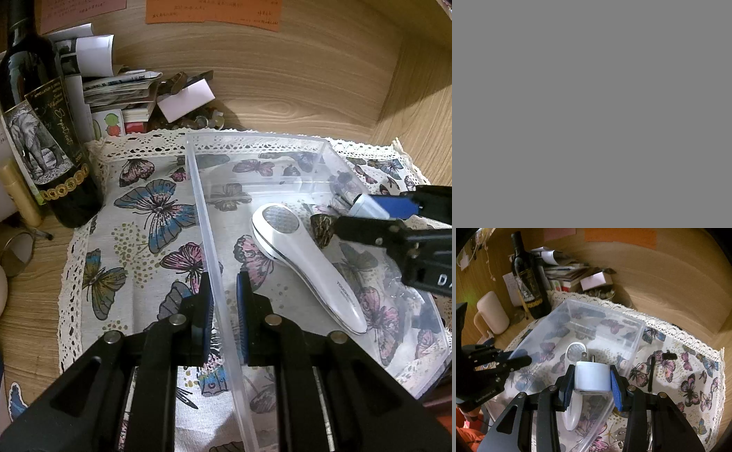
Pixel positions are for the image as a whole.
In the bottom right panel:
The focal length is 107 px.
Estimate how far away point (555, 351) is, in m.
0.217
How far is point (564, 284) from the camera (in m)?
0.261
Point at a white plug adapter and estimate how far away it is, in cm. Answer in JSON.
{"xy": [592, 376], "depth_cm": 9.7}
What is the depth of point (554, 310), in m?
0.187
